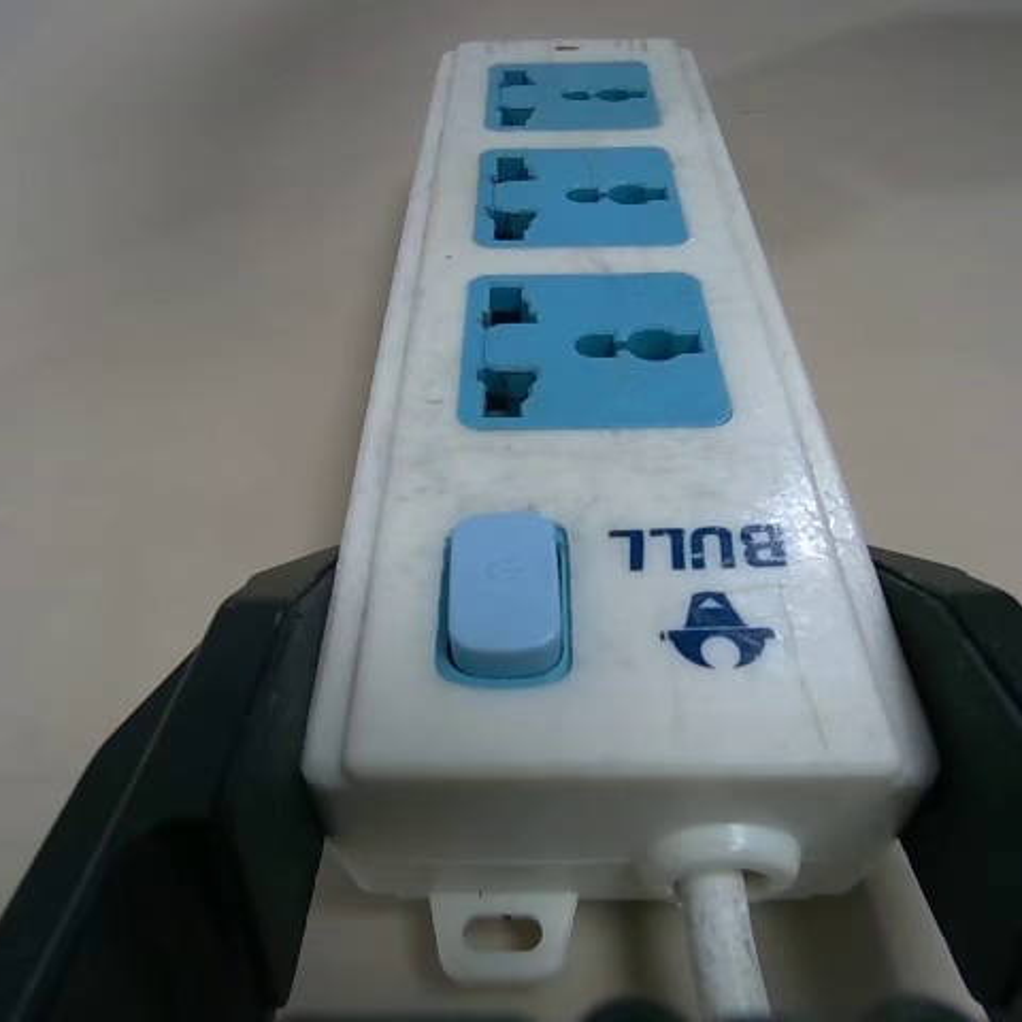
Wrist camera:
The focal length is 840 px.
How broad is the switch in m?
0.010 m.
How far from the small white boxy charger @ (612, 676) is the switch @ (503, 622) in m?
0.011 m.
